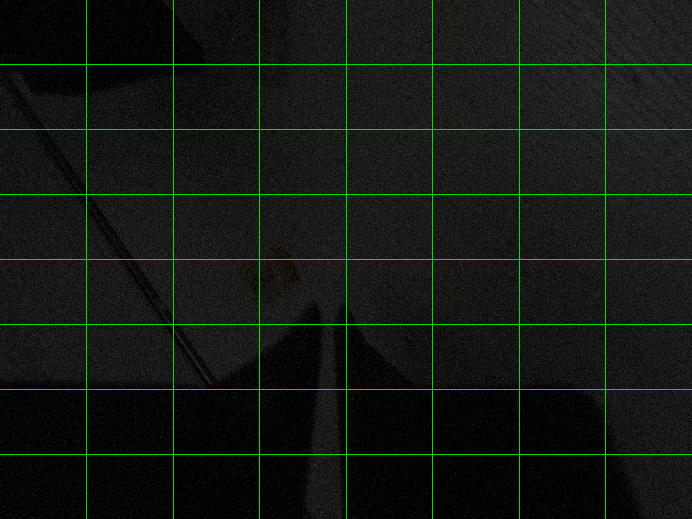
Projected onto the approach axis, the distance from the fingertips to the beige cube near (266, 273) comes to 3 inches.
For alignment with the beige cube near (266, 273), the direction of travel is left.
